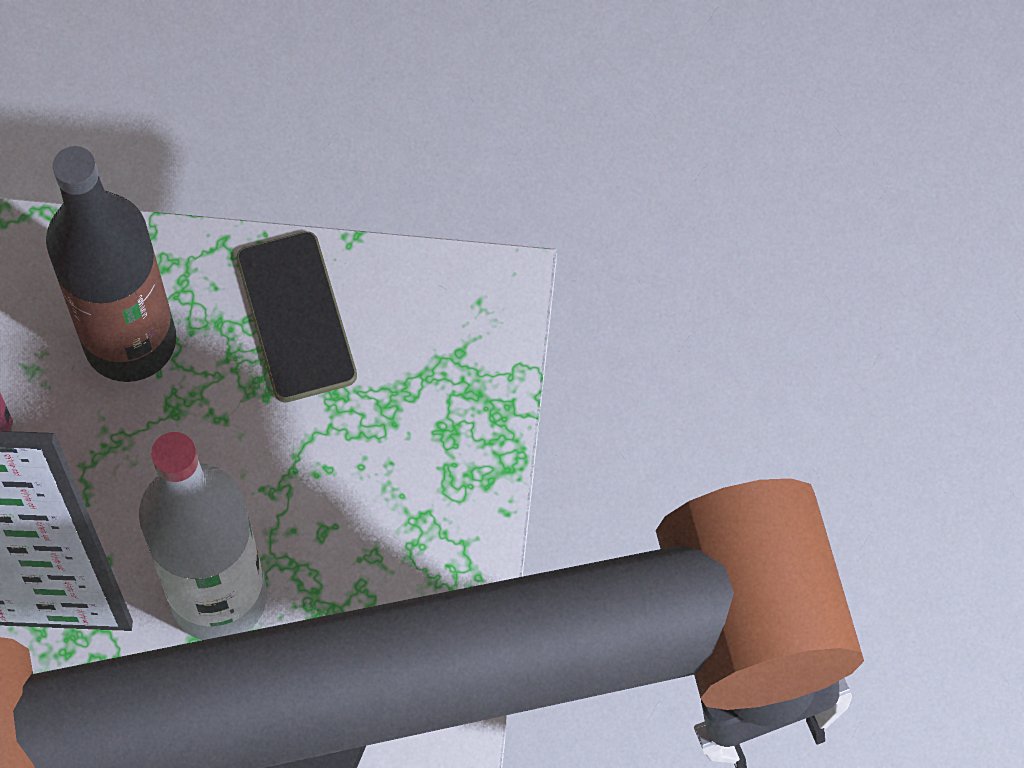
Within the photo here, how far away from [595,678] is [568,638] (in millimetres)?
32

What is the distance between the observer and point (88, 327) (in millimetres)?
2085

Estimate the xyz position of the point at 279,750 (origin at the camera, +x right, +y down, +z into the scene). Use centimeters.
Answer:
(-12.9, 20.3, 149.9)

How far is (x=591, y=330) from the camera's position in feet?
9.503

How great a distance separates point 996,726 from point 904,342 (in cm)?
43.0

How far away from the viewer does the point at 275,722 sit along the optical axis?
148.8cm

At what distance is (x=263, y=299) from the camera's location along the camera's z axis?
2.192 metres

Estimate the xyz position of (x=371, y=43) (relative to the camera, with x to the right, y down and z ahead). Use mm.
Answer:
(-158, -383, 3036)

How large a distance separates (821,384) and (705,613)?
1324 mm

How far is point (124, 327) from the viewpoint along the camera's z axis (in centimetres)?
207.9

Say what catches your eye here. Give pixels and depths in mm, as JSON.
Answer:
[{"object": "phone", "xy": [296, 317], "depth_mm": 2186}]

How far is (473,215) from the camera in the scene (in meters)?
2.951

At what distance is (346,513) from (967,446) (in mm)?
941

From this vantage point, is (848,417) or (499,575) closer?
(499,575)

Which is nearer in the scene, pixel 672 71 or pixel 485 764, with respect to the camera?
pixel 485 764

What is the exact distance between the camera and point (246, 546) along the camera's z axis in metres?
1.961

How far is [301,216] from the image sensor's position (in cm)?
295.1

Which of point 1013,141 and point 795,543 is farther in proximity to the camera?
point 1013,141
